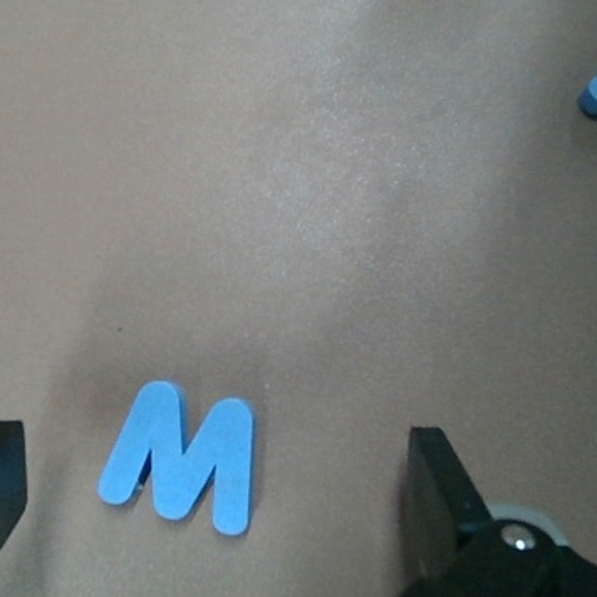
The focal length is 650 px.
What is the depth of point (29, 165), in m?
0.195
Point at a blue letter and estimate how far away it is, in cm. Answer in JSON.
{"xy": [150, 441], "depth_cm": 16.3}
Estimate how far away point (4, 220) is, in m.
0.191
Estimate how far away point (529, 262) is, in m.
0.174
